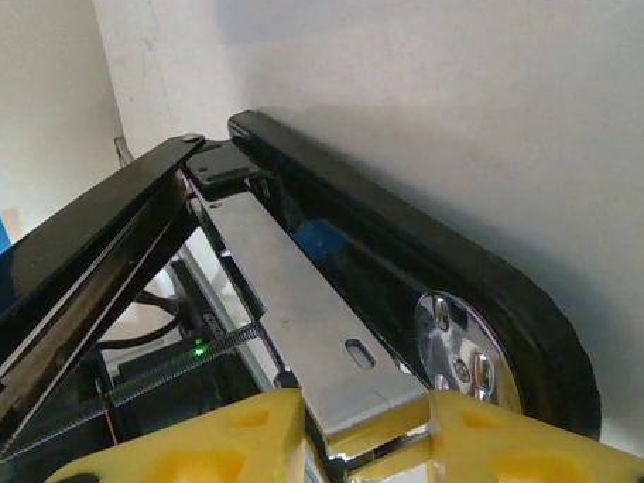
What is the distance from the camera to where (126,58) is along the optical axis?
0.394 meters

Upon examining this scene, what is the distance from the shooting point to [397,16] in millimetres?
107

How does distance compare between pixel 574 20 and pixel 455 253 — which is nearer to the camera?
pixel 574 20

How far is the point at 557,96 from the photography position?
3.11 inches

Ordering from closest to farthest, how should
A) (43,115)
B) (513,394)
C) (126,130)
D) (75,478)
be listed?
(75,478), (513,394), (126,130), (43,115)

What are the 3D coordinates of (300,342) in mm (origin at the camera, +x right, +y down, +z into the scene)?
(-4, 18, 100)

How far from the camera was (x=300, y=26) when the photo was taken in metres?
0.145

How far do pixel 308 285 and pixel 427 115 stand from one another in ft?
0.137

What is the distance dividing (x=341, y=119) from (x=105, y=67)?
480 millimetres

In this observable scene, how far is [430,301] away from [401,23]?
0.178 ft

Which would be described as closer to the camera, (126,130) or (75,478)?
(75,478)

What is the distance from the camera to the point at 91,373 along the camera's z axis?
0.352 m

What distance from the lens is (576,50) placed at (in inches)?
2.90

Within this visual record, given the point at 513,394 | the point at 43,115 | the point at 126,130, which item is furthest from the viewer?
the point at 43,115

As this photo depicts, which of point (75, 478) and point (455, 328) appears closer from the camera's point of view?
point (75, 478)

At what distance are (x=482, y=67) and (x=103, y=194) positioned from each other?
112 mm

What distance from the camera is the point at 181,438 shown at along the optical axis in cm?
7.5

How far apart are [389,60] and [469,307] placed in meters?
0.055

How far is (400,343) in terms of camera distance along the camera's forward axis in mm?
112

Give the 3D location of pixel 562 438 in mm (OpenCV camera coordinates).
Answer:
(32, 26, 71)

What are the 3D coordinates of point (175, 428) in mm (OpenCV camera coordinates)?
(-20, 25, 77)

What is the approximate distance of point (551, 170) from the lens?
0.085 m

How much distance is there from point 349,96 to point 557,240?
65mm
